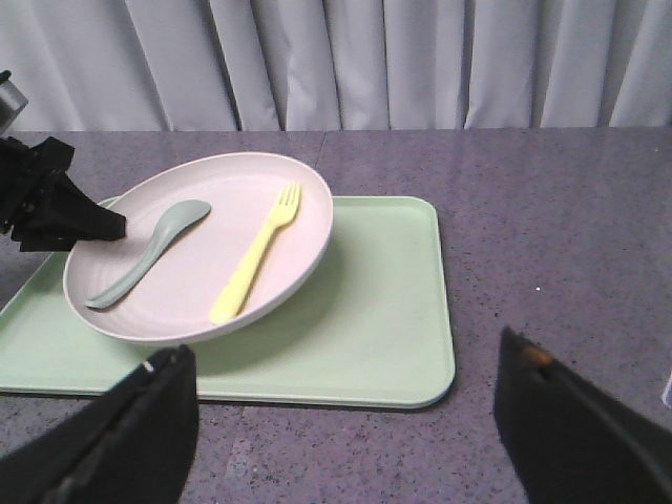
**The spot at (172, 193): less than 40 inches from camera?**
Yep.

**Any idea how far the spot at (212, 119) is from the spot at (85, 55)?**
About 7.3 inches.

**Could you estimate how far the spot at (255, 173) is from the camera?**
About 20.9 inches.

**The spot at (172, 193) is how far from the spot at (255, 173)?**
About 3.4 inches.

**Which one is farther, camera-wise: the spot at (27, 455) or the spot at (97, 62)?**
The spot at (97, 62).

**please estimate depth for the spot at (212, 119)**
About 29.4 inches.

